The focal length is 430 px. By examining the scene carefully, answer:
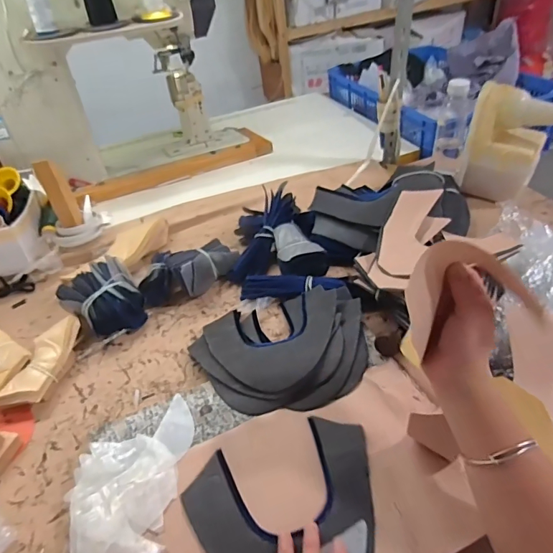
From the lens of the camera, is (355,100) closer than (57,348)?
No

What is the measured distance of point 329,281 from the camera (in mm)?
710

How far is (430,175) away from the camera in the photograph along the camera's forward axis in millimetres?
774

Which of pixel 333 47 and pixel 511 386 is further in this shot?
pixel 333 47

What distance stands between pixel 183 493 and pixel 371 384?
255mm

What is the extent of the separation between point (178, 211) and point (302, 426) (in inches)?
22.39

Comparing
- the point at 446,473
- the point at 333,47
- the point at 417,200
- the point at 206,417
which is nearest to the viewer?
the point at 446,473

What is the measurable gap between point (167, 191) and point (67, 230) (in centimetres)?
24.3

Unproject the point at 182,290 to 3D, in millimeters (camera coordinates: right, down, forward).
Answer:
(-160, 23, 737)

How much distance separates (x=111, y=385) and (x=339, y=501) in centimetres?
35.3

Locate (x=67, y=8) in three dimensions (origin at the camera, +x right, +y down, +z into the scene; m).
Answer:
(-0.399, -0.513, 0.828)

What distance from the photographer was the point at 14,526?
0.474 meters

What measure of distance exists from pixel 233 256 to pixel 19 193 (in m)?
0.460

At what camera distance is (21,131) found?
896 millimetres

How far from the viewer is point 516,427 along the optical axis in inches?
15.09

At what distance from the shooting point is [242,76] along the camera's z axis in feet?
7.576

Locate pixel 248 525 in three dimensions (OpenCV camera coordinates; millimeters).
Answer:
(-28, 250, 435)

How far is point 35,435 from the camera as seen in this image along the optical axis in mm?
561

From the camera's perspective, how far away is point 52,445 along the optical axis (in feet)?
1.810

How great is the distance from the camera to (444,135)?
91.8 cm

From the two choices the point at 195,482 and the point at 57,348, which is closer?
the point at 195,482

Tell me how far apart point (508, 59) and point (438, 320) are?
1.087 metres

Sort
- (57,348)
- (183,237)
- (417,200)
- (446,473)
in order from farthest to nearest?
(183,237)
(417,200)
(57,348)
(446,473)
